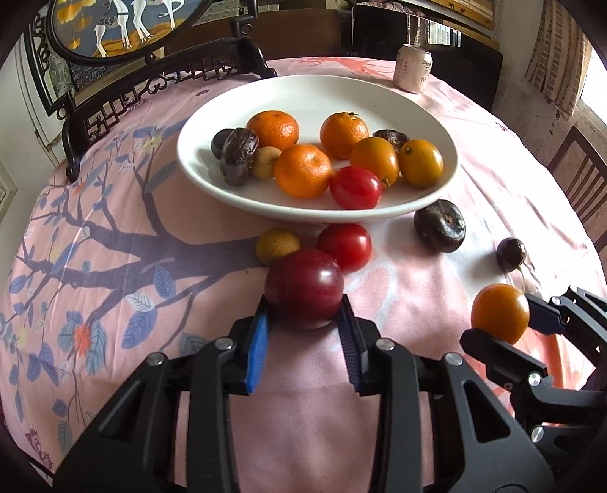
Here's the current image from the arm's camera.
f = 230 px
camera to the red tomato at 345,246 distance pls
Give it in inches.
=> Approximately 4.9 inches.
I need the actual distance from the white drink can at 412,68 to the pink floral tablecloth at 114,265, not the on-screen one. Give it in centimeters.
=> Approximately 48.6 centimeters.
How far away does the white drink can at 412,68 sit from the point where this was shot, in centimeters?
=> Roughly 28.7 centimeters from the viewpoint.
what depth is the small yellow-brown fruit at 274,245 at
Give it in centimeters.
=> The camera is 12.9 centimeters from the small yellow-brown fruit at 274,245.
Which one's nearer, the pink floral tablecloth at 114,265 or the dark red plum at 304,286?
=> The dark red plum is closer.
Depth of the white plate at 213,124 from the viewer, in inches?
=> Its depth is about 8.1 inches.
